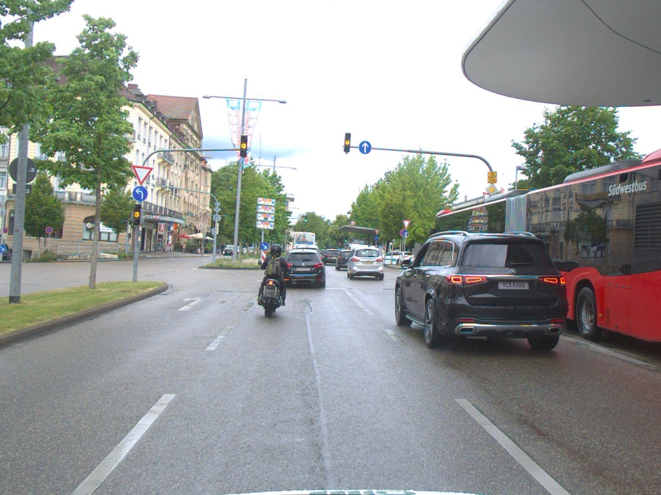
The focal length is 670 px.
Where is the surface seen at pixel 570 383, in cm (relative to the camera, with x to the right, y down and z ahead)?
(281, 152, 783)

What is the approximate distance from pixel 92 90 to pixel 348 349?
1255 cm

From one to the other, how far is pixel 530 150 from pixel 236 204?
22.4m

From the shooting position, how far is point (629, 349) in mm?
10631

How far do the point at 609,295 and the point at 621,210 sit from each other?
4.62 ft

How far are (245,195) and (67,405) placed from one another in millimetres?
46883

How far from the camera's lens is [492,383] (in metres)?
7.80

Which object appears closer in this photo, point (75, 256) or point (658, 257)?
point (658, 257)

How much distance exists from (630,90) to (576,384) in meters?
19.0

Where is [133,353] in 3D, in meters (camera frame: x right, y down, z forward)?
(-2.79, 1.43, 9.43)

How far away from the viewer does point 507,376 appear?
27.7 ft

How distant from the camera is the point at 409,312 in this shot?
13.1 meters

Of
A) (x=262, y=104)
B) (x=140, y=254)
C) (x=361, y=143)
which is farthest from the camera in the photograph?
(x=140, y=254)

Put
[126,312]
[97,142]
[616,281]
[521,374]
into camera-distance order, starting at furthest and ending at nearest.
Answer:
[97,142] → [126,312] → [616,281] → [521,374]

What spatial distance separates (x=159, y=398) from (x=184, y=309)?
9.28 m

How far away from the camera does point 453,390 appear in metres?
7.27

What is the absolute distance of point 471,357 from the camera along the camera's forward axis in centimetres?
977

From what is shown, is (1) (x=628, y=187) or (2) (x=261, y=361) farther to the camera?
(1) (x=628, y=187)

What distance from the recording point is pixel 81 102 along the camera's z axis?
2006 centimetres

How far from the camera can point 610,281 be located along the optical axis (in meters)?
11.3

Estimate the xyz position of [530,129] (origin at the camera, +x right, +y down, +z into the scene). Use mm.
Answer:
(13505, -7604, 45117)

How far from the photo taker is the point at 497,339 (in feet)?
31.5
